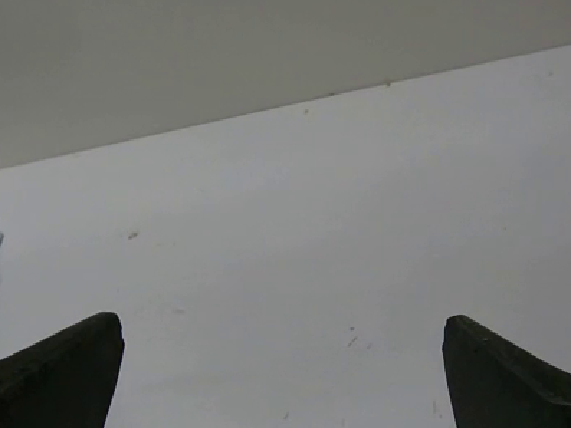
Input: which one is more distant the spot at 515,287 or the spot at 347,72
Tell me briefly.
Output: The spot at 347,72.
Input: In three-dimensional space, how far apart are the spot at 550,35 and the spot at 347,72? Tell me briefly.
Output: Roughly 20.5 cm.
Input: Could you work out the distance between the spot at 458,336 and the spot at 515,287? Tell me briefly.
Output: It comes to 34.4 cm.
Input: Which object, the spot at 550,35 or the spot at 458,336, has more distance to the camera? Tell me briefly.
Output: The farther one is the spot at 550,35.
